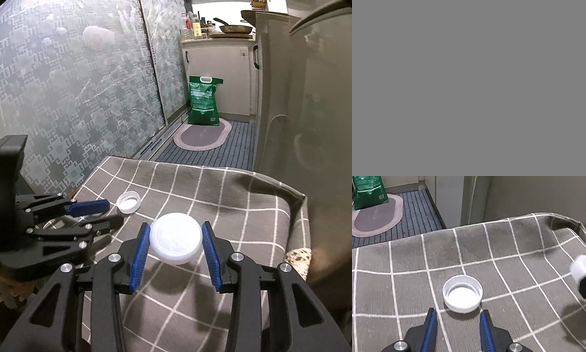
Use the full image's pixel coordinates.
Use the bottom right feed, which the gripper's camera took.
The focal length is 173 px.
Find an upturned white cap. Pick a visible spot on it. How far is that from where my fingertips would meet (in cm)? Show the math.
Where the fingertips would meet: at (456, 315), depth ≈ 13.1 cm
Upturned white cap: at (462, 293), depth ≈ 14.2 cm
Forward = object depth - fingertip depth = 14.2 - 13.1 = 1.1 cm
Right of the fingertips ≈ 0.5 cm
Down from the fingertips ≈ -1.6 cm
Distance = √(forward² + right² + down²) = √(1.1² + 0.5² + (-1.6)²) = 2.0 cm
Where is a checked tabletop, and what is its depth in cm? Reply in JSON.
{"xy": [529, 253], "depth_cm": 18.0}
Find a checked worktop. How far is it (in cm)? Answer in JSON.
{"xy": [515, 258], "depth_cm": 17.5}
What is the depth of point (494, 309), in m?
0.136
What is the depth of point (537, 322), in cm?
12.8
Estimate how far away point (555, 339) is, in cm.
11.5
